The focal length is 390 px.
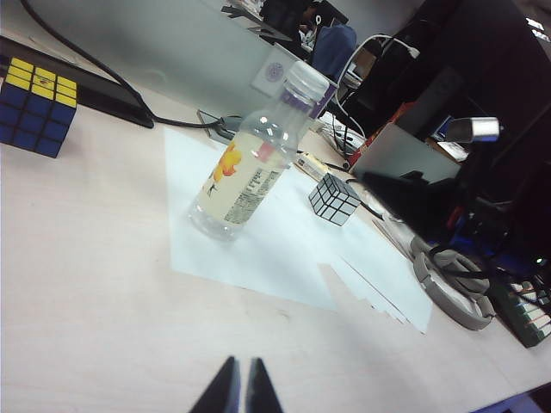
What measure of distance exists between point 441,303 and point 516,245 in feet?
1.02

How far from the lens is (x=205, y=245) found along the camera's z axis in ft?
1.35

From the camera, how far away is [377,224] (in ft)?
2.71

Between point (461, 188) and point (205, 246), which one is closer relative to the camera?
point (461, 188)

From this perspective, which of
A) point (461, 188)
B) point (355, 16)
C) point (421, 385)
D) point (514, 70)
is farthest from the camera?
point (355, 16)

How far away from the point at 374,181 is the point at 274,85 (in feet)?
1.47

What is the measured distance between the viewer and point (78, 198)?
0.36m

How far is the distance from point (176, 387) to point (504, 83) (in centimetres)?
133.9

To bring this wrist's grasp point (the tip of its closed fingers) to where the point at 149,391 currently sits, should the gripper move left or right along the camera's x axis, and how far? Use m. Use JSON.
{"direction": "left", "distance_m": 0.077}

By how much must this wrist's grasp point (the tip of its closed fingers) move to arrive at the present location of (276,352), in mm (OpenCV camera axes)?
(4, 92, 255)

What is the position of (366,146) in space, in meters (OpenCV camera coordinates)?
(0.221, -0.162, 1.038)

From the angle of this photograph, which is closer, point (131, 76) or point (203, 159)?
point (203, 159)

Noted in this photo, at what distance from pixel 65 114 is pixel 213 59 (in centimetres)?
37.5

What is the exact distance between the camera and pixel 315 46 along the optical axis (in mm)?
3549

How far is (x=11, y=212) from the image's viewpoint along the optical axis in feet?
0.98

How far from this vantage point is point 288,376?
1.103ft

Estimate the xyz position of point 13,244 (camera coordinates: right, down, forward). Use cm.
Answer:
(-19.1, 2.6, 27.8)

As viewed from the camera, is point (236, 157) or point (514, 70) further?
point (514, 70)

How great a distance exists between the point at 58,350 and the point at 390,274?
0.52 metres

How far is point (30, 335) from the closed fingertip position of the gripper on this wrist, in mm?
206

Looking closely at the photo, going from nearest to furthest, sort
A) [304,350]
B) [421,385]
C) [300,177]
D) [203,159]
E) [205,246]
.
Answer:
[304,350] < [205,246] < [421,385] < [203,159] < [300,177]

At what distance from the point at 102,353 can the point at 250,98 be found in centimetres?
58.8

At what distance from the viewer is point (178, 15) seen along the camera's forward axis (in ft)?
2.01

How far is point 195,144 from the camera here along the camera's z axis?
599 millimetres

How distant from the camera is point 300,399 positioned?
1.060 ft

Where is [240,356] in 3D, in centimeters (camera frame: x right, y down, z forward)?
(-3.5, 12.3, 32.2)

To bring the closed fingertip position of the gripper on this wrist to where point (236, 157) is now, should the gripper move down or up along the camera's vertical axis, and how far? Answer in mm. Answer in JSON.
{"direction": "up", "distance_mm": 88}
